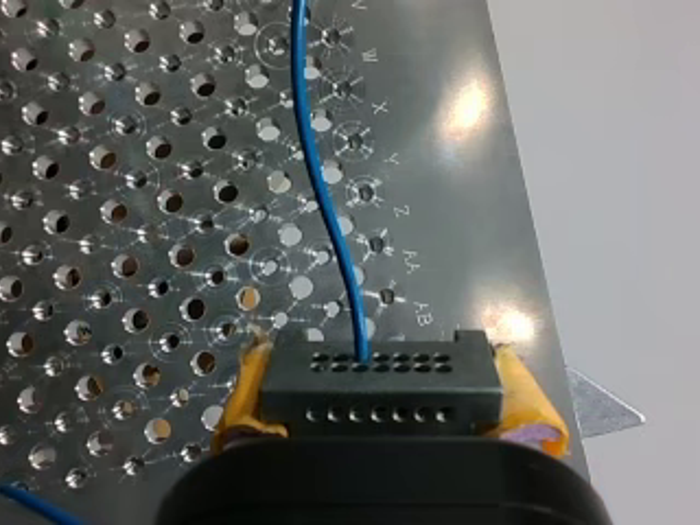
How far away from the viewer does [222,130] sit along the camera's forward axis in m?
0.246

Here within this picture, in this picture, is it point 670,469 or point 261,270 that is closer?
point 261,270

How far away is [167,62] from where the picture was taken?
0.249 meters

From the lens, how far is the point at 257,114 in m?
0.247

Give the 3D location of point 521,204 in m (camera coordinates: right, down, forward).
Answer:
(0.066, -0.022, 0.252)

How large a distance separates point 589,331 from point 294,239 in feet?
0.410

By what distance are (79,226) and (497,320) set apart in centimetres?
15.7

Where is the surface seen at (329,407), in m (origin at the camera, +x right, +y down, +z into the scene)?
(-0.003, 0.024, 0.109)

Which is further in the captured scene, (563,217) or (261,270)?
(563,217)

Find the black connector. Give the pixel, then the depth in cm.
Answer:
[379,386], 10.9 cm

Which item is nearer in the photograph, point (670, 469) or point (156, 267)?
point (156, 267)

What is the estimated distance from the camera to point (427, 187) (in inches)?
9.84

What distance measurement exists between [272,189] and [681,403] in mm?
186

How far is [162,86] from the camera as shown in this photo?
0.246 m

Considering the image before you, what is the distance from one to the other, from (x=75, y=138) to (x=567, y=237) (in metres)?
0.191

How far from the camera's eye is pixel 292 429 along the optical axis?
110mm

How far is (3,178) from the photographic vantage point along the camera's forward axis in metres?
0.240

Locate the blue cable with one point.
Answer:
(324, 206)

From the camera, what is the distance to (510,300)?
0.816ft
